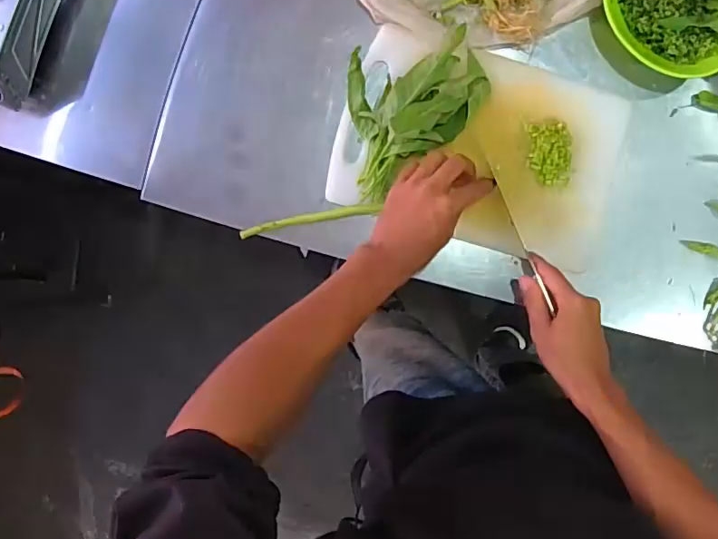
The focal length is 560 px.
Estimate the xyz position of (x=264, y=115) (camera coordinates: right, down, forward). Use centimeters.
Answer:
(-11.4, -16.9, 61.0)

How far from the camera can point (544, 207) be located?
1.872ft

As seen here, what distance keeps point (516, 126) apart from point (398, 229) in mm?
181

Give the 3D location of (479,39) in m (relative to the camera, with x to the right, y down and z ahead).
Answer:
(0.119, -0.248, 0.556)

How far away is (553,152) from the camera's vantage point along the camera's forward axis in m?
0.55

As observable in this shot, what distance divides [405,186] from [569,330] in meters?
0.21

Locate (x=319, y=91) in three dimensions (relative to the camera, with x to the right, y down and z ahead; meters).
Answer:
(-0.052, -0.195, 0.602)

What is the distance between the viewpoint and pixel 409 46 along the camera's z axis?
575 millimetres

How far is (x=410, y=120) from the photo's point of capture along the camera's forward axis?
55.8 centimetres

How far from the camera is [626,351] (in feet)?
4.50

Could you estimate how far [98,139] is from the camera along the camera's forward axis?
25.85 inches

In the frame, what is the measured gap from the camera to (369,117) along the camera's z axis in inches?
22.89

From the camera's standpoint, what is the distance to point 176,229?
133.0 centimetres

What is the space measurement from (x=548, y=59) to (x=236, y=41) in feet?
1.20

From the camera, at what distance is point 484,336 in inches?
53.78
